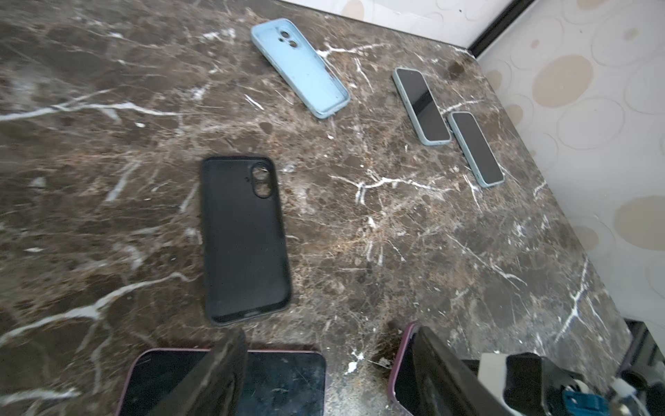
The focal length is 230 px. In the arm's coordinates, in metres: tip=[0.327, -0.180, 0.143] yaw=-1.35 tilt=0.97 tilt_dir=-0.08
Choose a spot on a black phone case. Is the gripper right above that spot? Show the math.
Black phone case: at (248, 275)
Where the gripper would land: (266, 334)
Gap right in the picture ~ -0.022 m
Gap up in the picture ~ 0.046 m
Picture right, in the arm's axes = (cos(yaw), sin(yaw)) = (cos(-1.35), sin(-1.35)) = (0.219, -0.976)
Picture up, in the arm's axes = (-sin(yaw), cos(yaw)) = (0.976, 0.219)
Move = gap right * picture right + gap up * picture up = -0.022 * (0.219, -0.976) + 0.046 * (0.976, 0.219) = (0.040, 0.032) m
Target = tip + move = (0.327, -0.180) + (0.040, 0.032) = (0.367, -0.148) m
Length of the move = sqrt(0.040**2 + 0.032**2) = 0.051 m
Lined up (within 0.02 m)? 0.051 >= 0.02, so no
